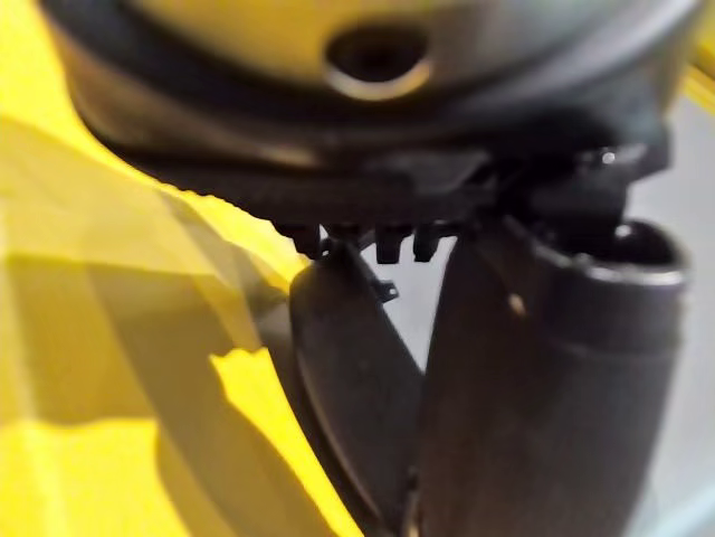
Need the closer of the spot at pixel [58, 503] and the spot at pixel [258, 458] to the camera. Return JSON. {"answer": "spot at pixel [58, 503]"}
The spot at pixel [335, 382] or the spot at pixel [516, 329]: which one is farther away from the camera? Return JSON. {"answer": "spot at pixel [335, 382]"}
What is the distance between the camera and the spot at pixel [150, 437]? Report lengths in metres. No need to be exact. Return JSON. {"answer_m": 0.06}
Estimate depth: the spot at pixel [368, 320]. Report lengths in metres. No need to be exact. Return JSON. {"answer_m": 0.11}
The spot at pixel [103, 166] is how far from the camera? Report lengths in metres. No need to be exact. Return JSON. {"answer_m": 0.09}
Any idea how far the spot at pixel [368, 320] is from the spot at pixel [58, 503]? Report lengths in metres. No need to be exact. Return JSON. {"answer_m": 0.08}
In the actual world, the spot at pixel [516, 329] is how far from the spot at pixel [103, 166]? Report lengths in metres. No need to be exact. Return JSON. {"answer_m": 0.11}
